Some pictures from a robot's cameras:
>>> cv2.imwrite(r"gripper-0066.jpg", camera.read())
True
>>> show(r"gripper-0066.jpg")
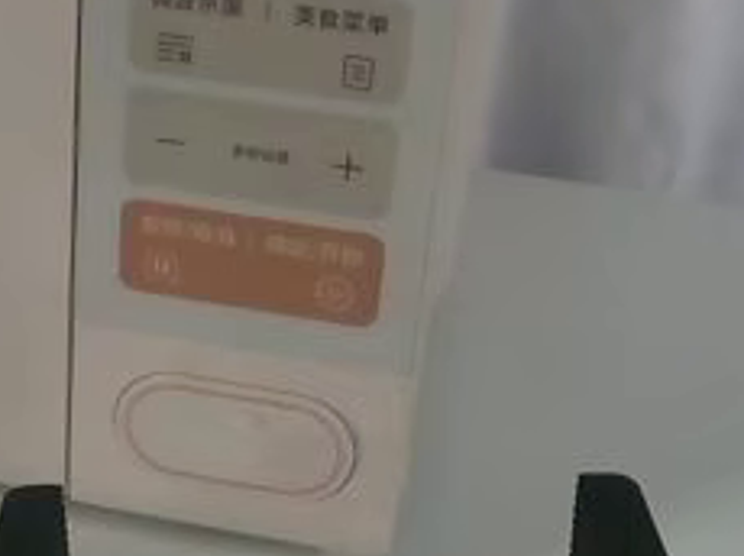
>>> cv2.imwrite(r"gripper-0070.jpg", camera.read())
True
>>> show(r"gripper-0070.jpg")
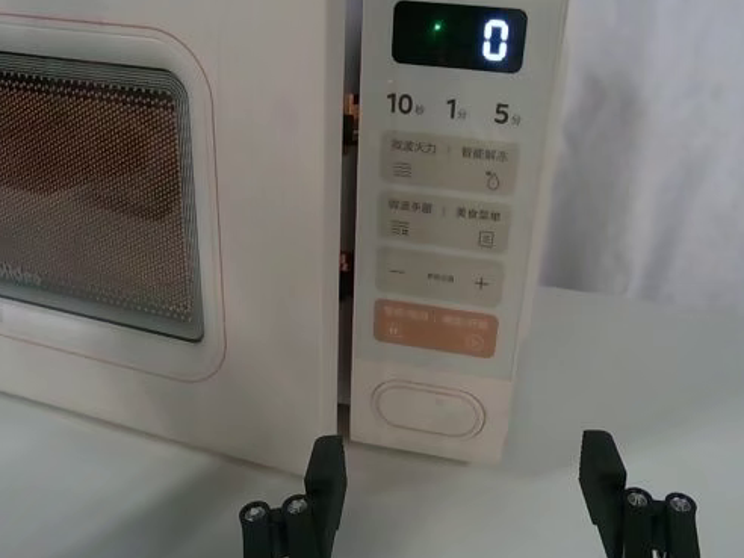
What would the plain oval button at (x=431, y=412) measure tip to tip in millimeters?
Approximately 56 millimeters
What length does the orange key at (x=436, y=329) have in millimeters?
Approximately 57 millimeters
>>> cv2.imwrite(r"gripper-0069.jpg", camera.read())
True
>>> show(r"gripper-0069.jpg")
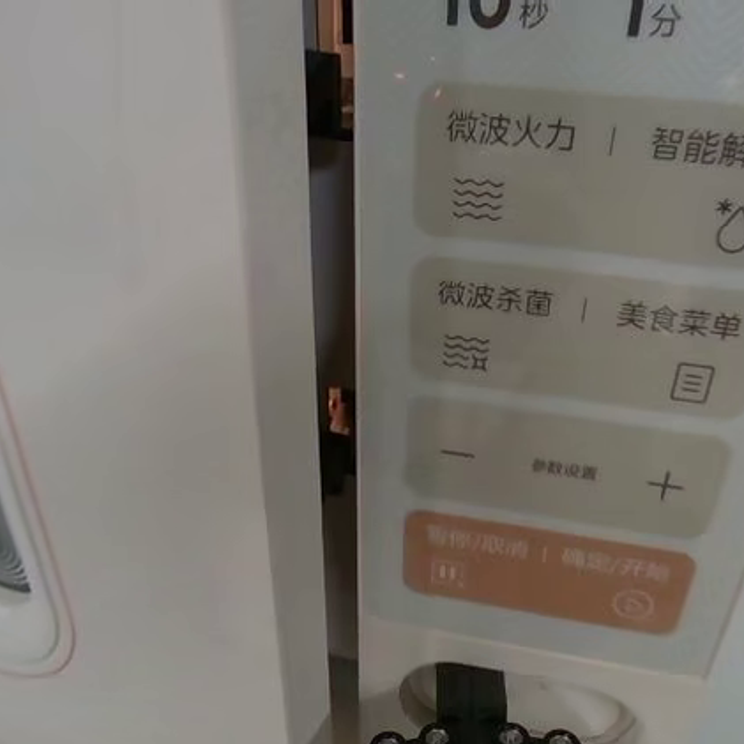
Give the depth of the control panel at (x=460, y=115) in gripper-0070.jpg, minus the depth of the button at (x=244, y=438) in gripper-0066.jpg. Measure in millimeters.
-54 millimeters
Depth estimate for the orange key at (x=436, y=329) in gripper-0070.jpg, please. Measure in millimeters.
Approximately 277 millimeters
